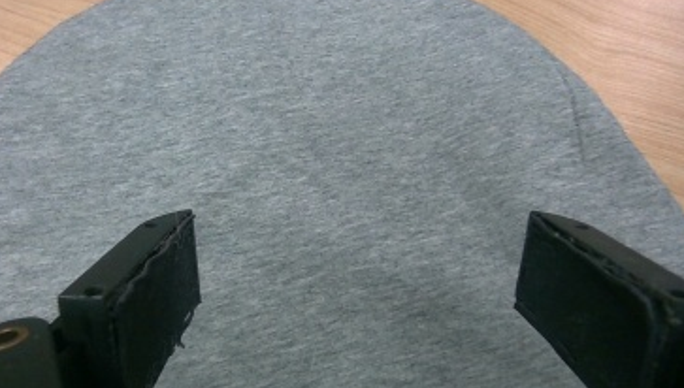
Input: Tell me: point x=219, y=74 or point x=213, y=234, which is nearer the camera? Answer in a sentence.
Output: Pretty sure it's point x=213, y=234.
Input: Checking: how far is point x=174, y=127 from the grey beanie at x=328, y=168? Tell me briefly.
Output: Just about 5.6 centimeters.
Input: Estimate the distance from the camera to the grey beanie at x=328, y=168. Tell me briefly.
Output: Around 14.1 centimeters.
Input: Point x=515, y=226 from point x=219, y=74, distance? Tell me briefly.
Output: Around 11.8 centimeters, point to point.
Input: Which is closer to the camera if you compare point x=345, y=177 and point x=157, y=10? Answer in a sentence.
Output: It looks like point x=345, y=177 is nearer.
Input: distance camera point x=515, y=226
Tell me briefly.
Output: Roughly 13.7 centimeters from the viewpoint.
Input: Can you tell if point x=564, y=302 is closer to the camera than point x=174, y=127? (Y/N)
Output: Y
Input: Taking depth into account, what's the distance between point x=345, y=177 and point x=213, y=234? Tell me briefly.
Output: Close to 4.7 centimeters.
